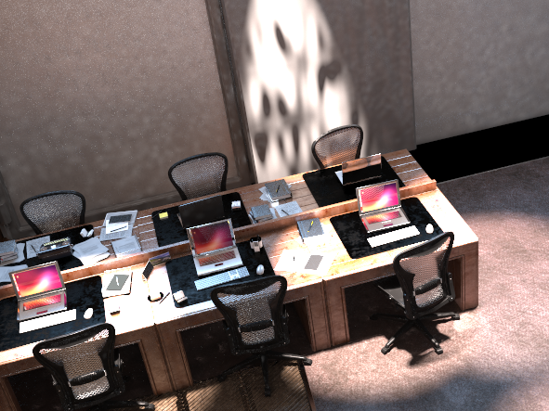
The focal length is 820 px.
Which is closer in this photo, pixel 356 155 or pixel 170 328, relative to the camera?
pixel 170 328

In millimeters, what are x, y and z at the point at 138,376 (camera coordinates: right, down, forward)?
(-1151, 1457, 7085)

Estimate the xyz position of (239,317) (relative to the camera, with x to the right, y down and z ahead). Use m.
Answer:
(-0.27, 0.88, 6.43)

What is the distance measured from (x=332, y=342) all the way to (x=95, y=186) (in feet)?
11.6

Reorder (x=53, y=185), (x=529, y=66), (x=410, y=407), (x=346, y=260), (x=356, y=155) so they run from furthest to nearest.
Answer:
(x=529, y=66)
(x=53, y=185)
(x=356, y=155)
(x=346, y=260)
(x=410, y=407)

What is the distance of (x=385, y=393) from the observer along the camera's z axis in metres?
6.48

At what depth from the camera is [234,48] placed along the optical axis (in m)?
8.37

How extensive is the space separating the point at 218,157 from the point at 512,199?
3109 millimetres

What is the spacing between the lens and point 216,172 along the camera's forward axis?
8.12 m

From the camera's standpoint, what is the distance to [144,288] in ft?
22.6

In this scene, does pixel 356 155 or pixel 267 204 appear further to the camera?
pixel 356 155

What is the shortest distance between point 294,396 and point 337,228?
1.52m

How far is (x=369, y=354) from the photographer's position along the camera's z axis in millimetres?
6879

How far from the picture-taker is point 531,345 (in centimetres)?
670

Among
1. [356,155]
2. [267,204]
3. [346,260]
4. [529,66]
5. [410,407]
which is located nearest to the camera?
[410,407]

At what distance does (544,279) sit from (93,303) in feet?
13.1

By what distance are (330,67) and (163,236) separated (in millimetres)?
2638

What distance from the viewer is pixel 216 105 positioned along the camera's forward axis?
900 centimetres

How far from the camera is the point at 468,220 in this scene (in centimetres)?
833

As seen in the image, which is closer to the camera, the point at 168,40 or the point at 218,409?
the point at 218,409

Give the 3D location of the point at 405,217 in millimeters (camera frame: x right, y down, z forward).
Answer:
(1152, 106, 7184)

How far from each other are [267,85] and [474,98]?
2.65m

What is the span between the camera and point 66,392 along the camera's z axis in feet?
20.5
